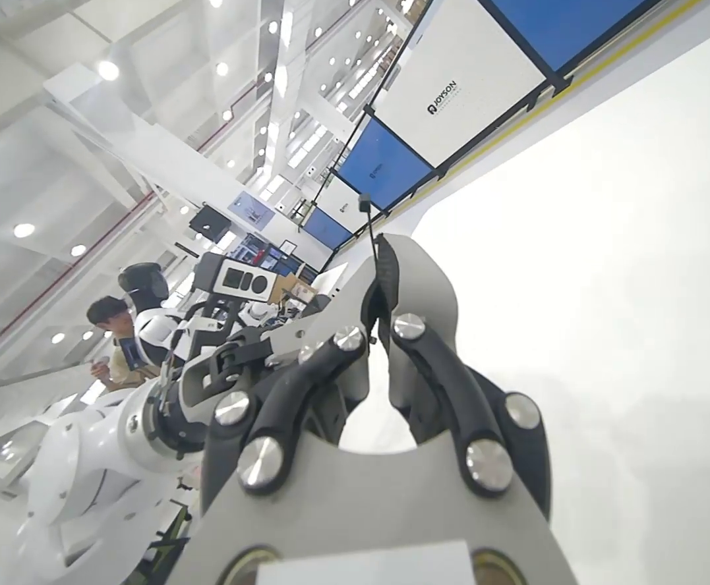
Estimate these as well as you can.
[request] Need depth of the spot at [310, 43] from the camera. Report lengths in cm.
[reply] I'd say 646.4 cm.
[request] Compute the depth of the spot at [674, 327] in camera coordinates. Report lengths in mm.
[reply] I'd estimate 161 mm.
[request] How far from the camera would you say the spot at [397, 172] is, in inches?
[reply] Depth: 136.7 in.
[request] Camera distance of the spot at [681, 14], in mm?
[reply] Around 1140 mm.
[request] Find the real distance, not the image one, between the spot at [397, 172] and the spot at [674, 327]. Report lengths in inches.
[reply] Best guess: 144.1 in.
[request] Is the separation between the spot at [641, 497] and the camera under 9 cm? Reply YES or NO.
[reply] NO
